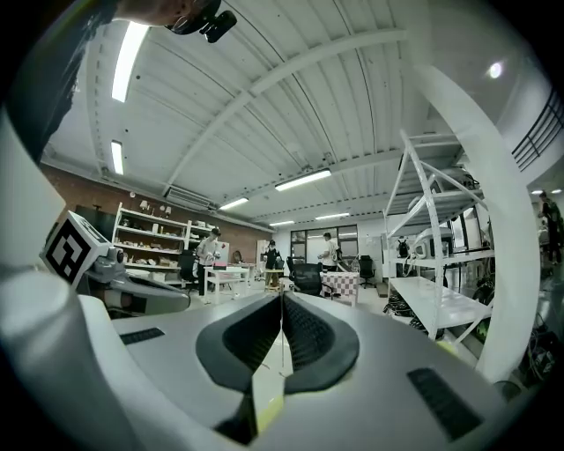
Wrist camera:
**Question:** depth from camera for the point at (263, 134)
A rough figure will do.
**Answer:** 180 cm

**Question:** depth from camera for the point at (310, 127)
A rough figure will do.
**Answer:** 165 cm

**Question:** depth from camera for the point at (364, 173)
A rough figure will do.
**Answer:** 256 cm

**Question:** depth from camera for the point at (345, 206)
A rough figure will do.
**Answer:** 395 cm

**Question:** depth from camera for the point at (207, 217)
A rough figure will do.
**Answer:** 430 cm

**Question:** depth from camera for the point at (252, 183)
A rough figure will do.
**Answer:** 320 cm

